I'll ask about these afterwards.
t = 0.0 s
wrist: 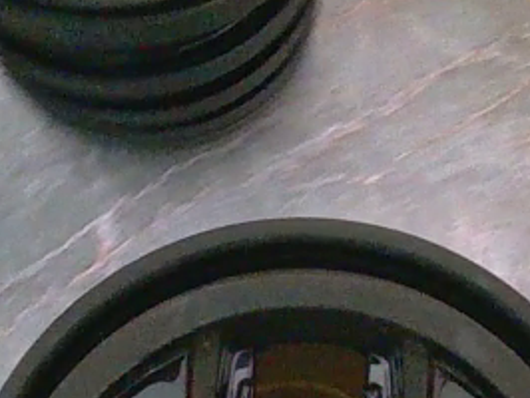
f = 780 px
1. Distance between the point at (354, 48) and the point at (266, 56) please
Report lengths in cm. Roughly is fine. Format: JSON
{"answer_cm": 6}
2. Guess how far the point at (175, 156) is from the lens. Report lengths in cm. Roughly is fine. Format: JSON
{"answer_cm": 23}
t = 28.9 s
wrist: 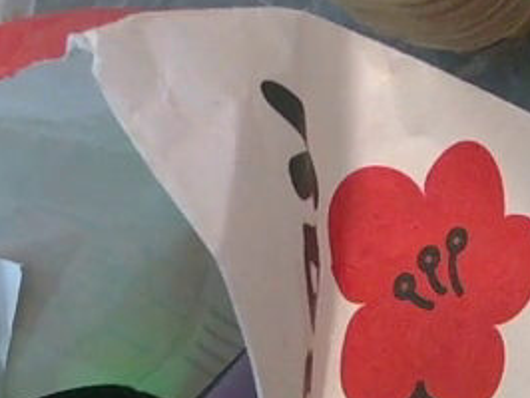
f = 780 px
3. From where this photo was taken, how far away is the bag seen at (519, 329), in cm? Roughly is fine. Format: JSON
{"answer_cm": 12}
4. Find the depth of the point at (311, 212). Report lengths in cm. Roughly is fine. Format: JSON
{"answer_cm": 9}
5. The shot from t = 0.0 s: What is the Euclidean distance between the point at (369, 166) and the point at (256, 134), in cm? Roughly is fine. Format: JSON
{"answer_cm": 3}
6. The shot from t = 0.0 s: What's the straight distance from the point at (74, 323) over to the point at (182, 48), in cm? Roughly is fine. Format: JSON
{"answer_cm": 8}
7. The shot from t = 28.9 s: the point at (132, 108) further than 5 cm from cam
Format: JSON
{"answer": true}
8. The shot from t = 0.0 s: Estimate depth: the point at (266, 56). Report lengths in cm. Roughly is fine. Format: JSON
{"answer_cm": 18}
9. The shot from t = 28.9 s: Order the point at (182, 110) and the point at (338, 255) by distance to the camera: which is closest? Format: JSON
{"answer": "point at (182, 110)"}
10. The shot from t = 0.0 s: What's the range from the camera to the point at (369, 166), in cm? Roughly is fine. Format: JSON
{"answer_cm": 22}
